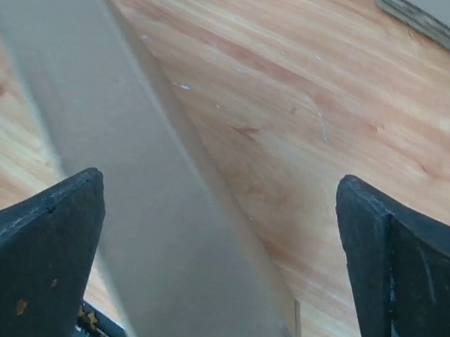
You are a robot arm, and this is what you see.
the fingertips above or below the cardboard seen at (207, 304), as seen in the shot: Above.
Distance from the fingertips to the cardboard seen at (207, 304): 5.6 cm.
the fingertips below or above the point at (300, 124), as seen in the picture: Below.
